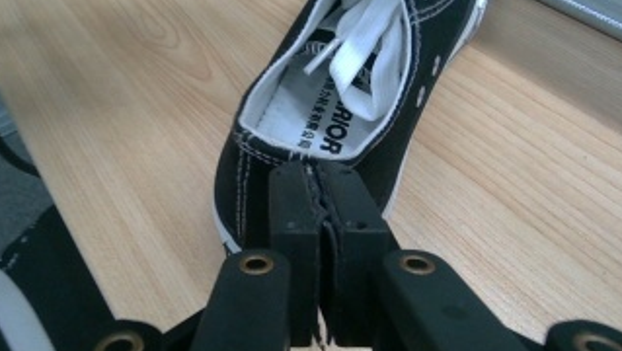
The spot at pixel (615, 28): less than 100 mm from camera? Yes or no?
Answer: No
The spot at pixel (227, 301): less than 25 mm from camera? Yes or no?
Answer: No
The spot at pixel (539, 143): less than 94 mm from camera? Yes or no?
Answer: No
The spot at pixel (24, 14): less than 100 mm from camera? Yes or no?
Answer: No
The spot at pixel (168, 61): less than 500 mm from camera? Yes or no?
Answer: Yes
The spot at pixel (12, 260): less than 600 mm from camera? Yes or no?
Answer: Yes
